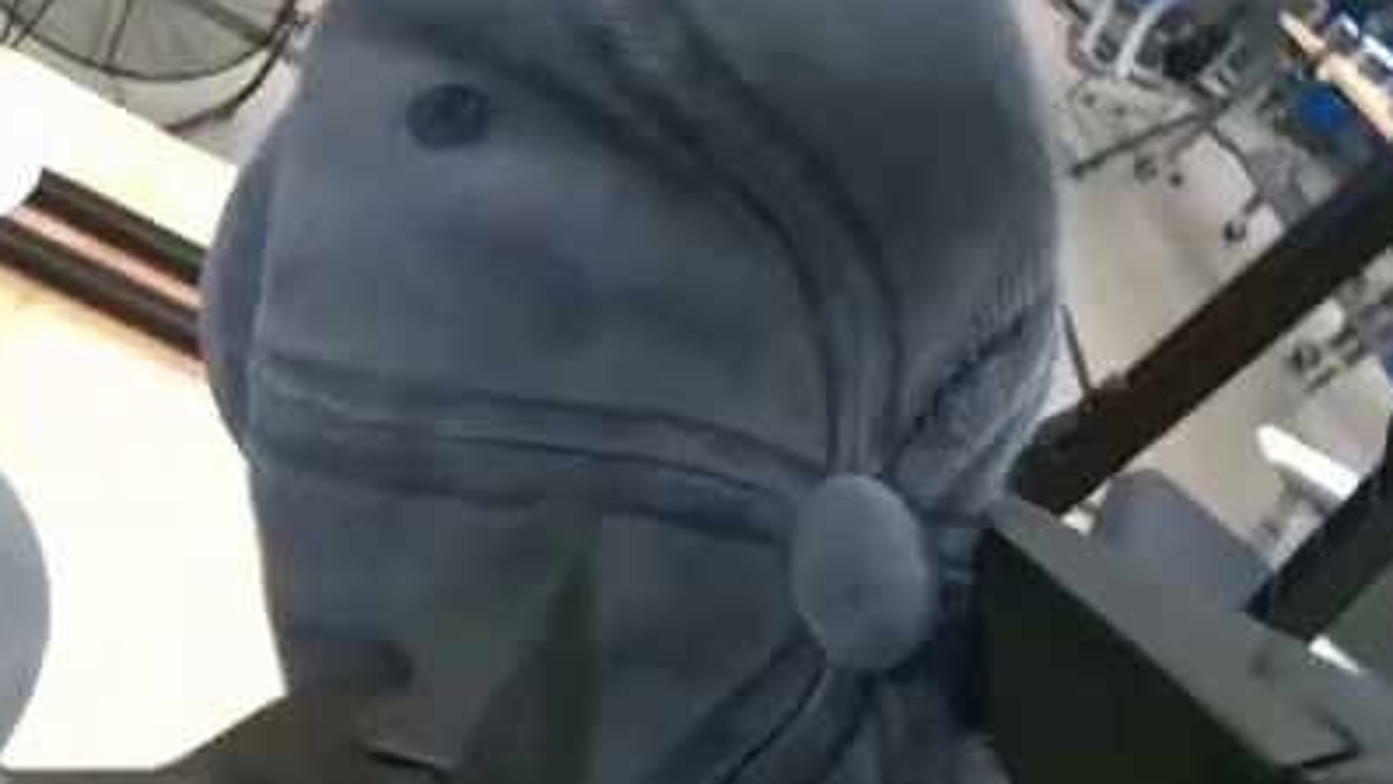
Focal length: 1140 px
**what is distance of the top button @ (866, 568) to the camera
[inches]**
3.9 inches

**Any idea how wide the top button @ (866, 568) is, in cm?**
1.3 centimetres

